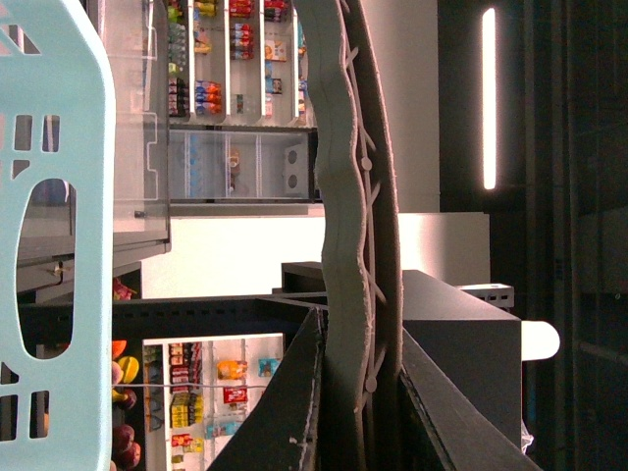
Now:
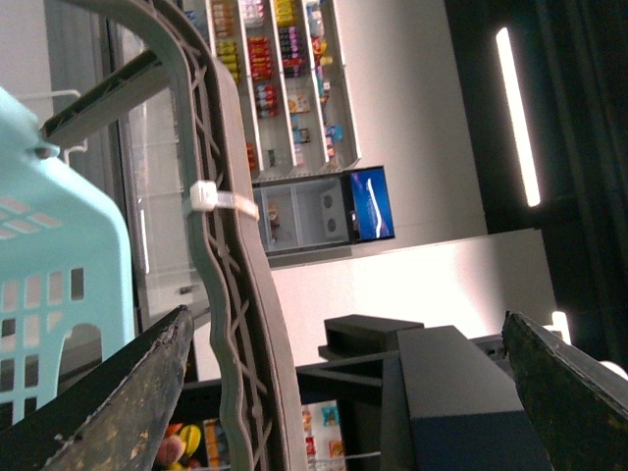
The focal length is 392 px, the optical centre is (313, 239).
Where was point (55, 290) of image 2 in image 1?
[22, 136]
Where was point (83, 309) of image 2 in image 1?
[57, 163]
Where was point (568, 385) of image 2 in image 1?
on the gripper
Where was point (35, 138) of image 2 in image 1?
out of view
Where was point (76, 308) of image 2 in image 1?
[48, 161]
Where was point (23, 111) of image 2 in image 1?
out of view
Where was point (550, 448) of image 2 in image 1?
on the gripper
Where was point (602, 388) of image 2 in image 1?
on the gripper
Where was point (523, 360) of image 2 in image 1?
on the gripper
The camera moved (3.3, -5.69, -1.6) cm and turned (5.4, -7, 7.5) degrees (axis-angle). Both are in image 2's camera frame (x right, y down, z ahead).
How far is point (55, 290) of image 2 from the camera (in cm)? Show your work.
Same point in image 1: (22, 136)
Lens distortion: small
With the camera's turn undone = (22, 136) rotated by (-5.4, 7, -7.5) degrees = (87, 213)
Disparity in y = 213 − 290 = -77 px
Pixels from centre = 213 − 239 = -26 px
Depth = (focal length × move down − pixels from centre × move ahead) / disparity = (392 × (-5.69) − (-26) × (-1.6)) / (-77) = (-2230.48 − 41.6) / (-77) = -2272.08 / (-77) = 29.5 cm
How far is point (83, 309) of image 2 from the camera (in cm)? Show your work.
Same point in image 1: (57, 163)
Lens distortion: small
With the camera's turn undone = (57, 163) rotated by (-5.4, 7, -7.5) degrees = (118, 233)
Disparity in y = 233 − 309 = -76 px
Pixels from centre = 233 − 239 = -6 px
Depth = (focal length × move down − pixels from centre × move ahead) / disparity = (392 × (-5.69) − (-6) × (-1.6)) / (-76) = (-2230.48 − 9.6) / (-76) = -2240.08 / (-76) = 29.5 cm
